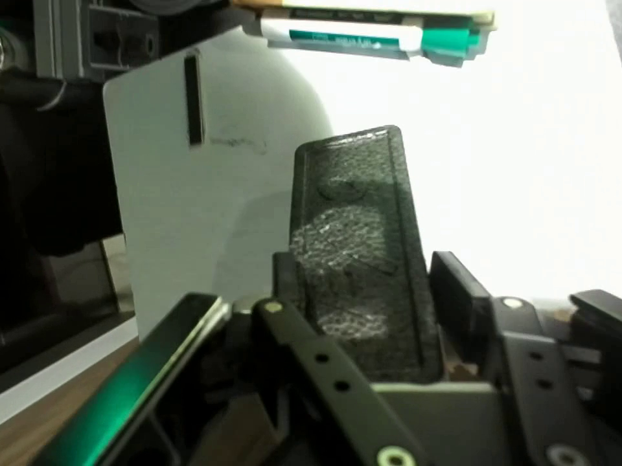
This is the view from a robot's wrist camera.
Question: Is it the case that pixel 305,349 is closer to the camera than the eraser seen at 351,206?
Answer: yes

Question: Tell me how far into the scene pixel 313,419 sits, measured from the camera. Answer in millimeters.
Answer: ~85 mm

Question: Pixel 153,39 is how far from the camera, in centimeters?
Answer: ~32.9 cm

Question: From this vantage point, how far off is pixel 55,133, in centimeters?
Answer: ~37.6 cm

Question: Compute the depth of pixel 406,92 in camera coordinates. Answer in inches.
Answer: ~10.5 in

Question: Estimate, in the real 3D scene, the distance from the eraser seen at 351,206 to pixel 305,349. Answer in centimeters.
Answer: ~10.7 cm

